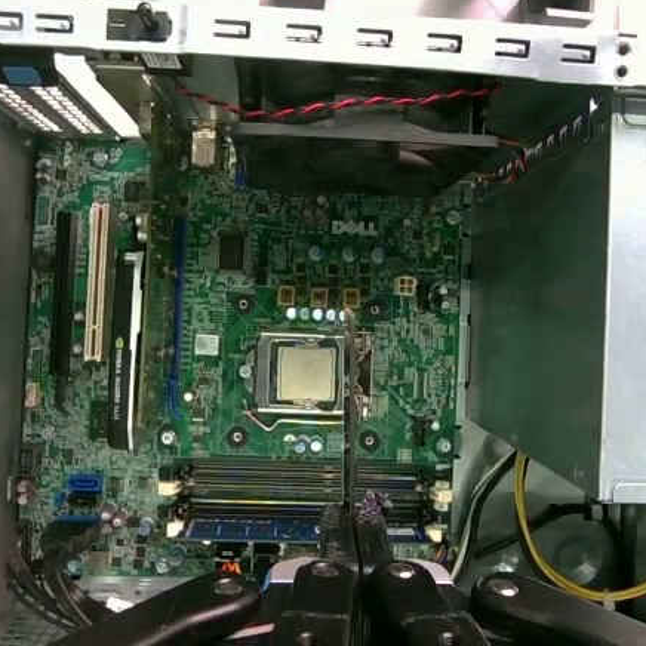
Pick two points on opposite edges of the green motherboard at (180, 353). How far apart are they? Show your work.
Actual size ≈ 24.5 cm
Endpoints: (27, 343), (457, 372)
Size in the image = sqrt((457 - 27)^2 + (372 - 343)^2) = 431 px
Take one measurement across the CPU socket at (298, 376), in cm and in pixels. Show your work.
Actual size ≈ 4.5 cm
Endpoints: (298, 414), (300, 334)
Size in the image = sqrt((300 - 298)^2 + (414 - 334)^2) = 80 px
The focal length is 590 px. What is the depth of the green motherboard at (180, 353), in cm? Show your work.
Distance = focal length * actual size / size in the image = 590 * 24.5 / 431 = 33.5 cm
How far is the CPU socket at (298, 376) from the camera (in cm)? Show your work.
Distance = focal length * actual size / size in the image = 590 * 4.5 / 80 = 33.2 cm
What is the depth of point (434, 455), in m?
0.340
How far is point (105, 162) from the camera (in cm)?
33.2
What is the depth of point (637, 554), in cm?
33.7
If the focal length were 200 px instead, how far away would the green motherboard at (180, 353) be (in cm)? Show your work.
Distance = focal length * actual size / size in the image = 200 * 24.5 / 431 = 11.4 cm
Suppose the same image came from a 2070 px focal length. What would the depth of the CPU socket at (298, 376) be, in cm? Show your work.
Distance = focal length * actual size / size in the image = 2070 * 4.5 / 80 = 116.4 cm
